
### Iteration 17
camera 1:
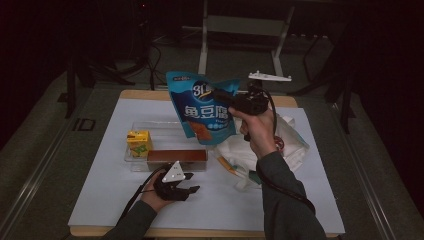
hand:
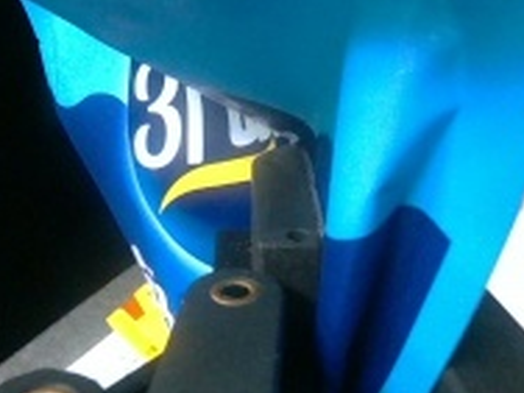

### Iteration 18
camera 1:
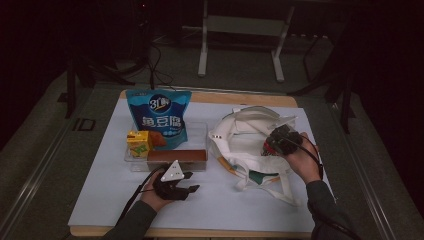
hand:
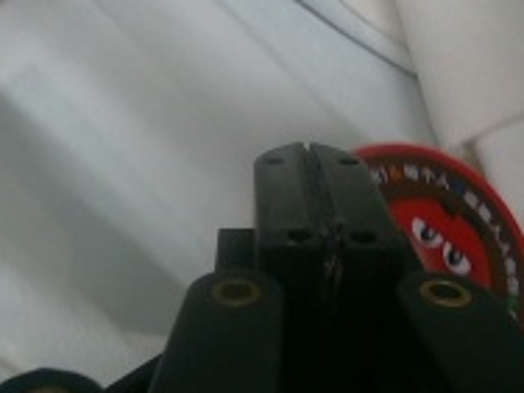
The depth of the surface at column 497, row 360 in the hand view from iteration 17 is 64 mm.
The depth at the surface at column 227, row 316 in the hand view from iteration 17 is 70 mm.
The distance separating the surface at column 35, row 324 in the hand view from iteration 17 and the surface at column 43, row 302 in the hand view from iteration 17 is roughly 54 mm.
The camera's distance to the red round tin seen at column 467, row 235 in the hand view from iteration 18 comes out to 143 mm.
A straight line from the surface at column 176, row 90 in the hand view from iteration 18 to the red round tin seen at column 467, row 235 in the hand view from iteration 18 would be 116 mm long.
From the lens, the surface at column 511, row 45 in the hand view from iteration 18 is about 187 mm away.
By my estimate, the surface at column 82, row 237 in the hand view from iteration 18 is 196 mm from the camera.
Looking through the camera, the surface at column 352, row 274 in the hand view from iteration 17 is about 78 mm away.
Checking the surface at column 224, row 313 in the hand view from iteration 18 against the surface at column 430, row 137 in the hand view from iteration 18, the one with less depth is the surface at column 224, row 313 in the hand view from iteration 18.
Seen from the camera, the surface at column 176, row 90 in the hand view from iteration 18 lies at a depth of 215 mm.
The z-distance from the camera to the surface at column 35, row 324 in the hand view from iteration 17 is 1315 mm.
